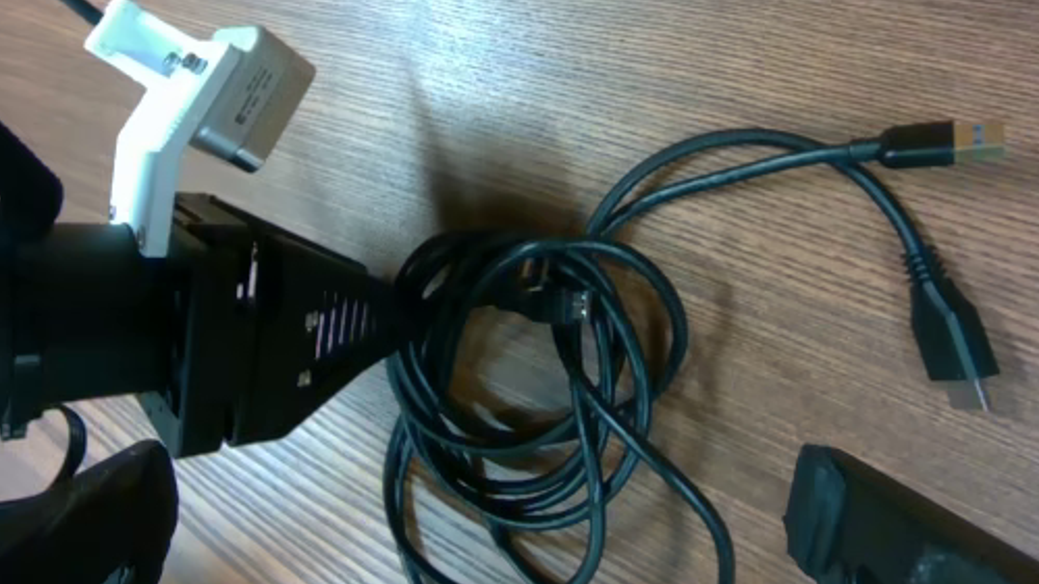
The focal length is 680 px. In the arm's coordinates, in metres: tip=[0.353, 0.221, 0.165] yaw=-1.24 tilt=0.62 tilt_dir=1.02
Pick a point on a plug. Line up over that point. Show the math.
Plug: pixel (948, 329)
Where the gripper would land: (683, 343)
Error right in the image ≈ 0.081 m
Error up in the image ≈ 0.009 m
Image right, in the arm's axes = (cos(yaw), sin(yaw)) = (cos(-1.24), sin(-1.24)) = (0.325, -0.946)
Image up, in the arm's axes = (-sin(yaw), cos(yaw)) = (0.946, 0.325)
Move = error right × image right + error up × image up = 0.081 × (0.325, -0.946) + 0.009 × (0.946, 0.325) = (0.035, -0.074) m
Target = tip + move = (0.353, 0.221) + (0.035, -0.074) = (0.388, 0.147) m
Distance to move = √(0.035² + (-0.074)²) = 0.082 m
Lined up before the move (within 0.02 m)? 0.082 ≥ 0.02, so no
